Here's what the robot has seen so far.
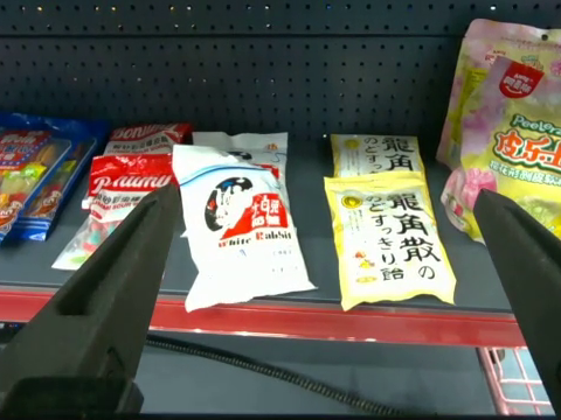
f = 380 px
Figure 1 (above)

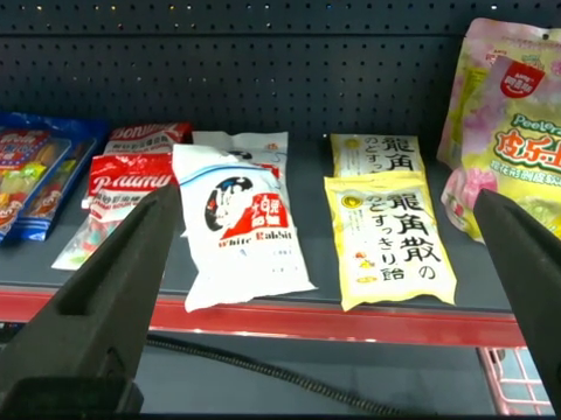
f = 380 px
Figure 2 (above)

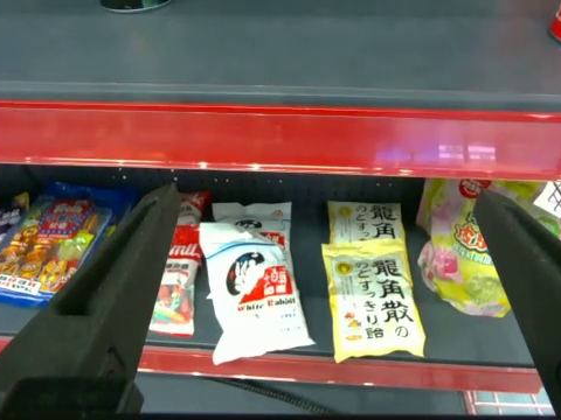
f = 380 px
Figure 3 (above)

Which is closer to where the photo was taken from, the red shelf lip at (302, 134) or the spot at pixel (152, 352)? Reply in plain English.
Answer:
The red shelf lip at (302, 134), I think.
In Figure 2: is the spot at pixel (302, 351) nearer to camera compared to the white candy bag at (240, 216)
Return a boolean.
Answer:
False
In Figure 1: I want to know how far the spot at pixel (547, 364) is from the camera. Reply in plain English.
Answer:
Approximately 8.7 centimeters.
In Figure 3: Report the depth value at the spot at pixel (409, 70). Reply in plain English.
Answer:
Roughly 21.4 centimeters.
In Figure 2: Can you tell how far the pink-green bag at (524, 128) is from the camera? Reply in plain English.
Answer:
I'd say 31.3 centimeters.
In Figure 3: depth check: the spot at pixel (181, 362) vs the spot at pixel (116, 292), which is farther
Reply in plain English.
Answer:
The spot at pixel (181, 362), I'd say.
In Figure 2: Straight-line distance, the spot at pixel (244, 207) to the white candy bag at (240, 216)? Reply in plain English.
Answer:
Straight line: 1.0 centimeters.
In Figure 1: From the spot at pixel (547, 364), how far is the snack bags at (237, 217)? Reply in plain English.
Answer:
Straight line: 30.5 centimeters.
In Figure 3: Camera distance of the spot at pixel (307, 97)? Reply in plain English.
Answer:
The camera is 20.6 centimeters from the spot at pixel (307, 97).
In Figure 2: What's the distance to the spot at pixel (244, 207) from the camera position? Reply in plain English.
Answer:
37.1 centimeters.
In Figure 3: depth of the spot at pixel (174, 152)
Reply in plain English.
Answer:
22.1 centimeters, roughly.
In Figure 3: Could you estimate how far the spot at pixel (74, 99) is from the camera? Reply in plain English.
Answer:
The spot at pixel (74, 99) sits about 22.3 centimeters away.
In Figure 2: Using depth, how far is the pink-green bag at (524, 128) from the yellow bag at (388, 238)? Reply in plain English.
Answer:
Best guess: 15.0 centimeters.
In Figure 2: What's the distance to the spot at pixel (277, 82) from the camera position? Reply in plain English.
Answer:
Close to 45.3 centimeters.
